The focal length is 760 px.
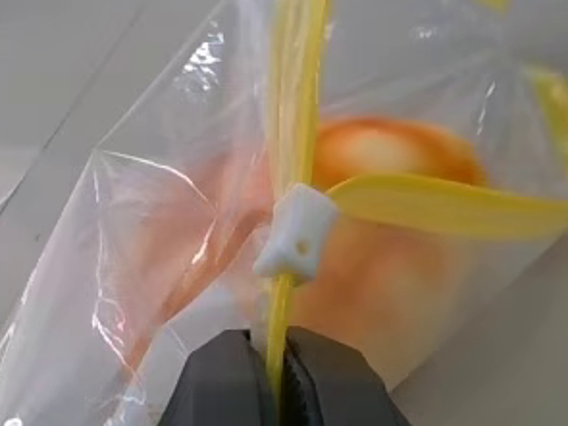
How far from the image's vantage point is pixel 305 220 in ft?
0.311

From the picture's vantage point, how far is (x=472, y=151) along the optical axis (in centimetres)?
18.1

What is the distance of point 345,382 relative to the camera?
77 mm

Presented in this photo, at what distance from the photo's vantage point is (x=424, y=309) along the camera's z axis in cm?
16.4

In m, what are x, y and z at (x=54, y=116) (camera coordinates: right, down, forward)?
(-0.097, -0.041, 0.318)

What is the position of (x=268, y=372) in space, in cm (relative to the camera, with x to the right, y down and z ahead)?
(-0.2, 1.8, 8.4)

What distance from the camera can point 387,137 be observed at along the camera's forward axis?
165mm

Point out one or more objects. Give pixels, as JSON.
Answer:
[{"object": "clear plastic bag", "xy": [60, 423]}]

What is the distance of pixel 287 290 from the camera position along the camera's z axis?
0.092 m

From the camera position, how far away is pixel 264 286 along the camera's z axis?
93 millimetres

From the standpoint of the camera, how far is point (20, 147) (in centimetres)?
30.9
